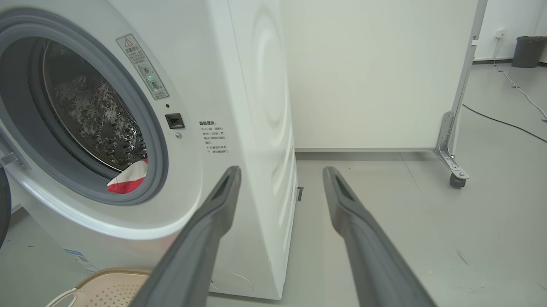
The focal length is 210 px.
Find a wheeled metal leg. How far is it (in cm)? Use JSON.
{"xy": [458, 177], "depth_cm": 71.8}
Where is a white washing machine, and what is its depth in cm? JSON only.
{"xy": [141, 79], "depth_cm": 26.6}
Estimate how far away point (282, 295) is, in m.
0.526
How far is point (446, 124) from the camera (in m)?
0.792
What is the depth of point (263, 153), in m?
0.368
